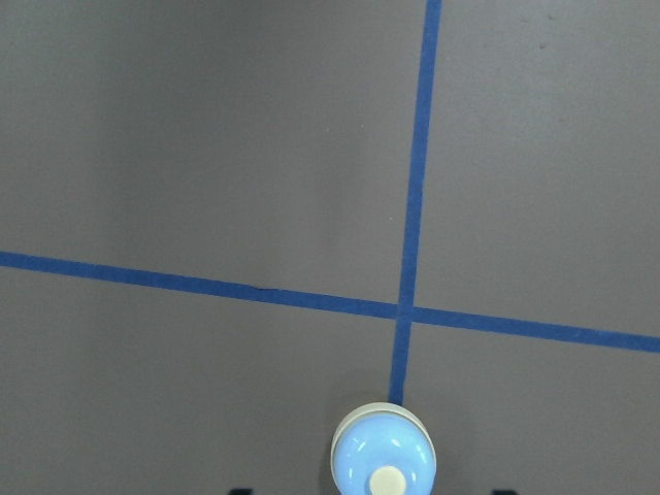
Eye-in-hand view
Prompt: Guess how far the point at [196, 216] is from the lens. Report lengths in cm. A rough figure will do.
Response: 31 cm

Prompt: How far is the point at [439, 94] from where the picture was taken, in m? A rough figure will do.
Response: 0.31 m

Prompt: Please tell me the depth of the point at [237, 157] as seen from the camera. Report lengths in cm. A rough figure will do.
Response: 32 cm

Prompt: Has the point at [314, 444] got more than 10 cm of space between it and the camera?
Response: yes

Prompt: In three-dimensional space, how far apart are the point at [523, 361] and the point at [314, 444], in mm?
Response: 142 mm

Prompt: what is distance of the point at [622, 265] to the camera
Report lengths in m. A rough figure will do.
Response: 0.30 m

